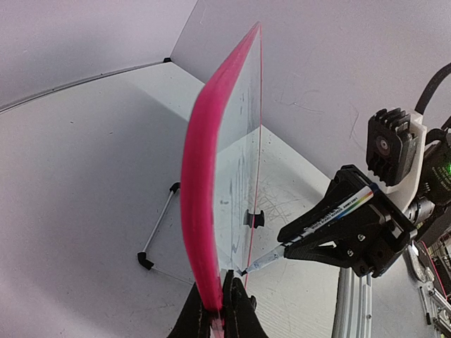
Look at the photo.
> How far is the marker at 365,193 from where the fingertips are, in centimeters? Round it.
Around 14cm
